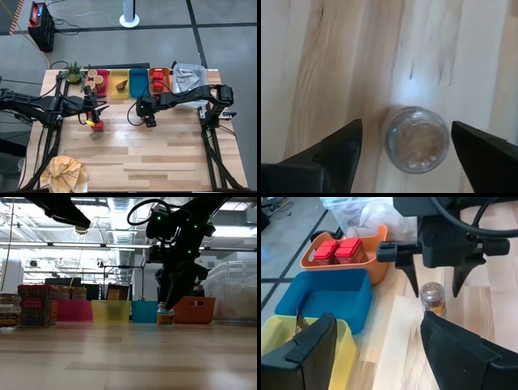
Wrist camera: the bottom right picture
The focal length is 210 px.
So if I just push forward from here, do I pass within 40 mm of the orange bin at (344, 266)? No
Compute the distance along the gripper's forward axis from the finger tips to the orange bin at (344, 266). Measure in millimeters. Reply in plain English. Projected onto the approach axis, the distance from the fingertips to the orange bin at (344, 266) comes to 349 mm.
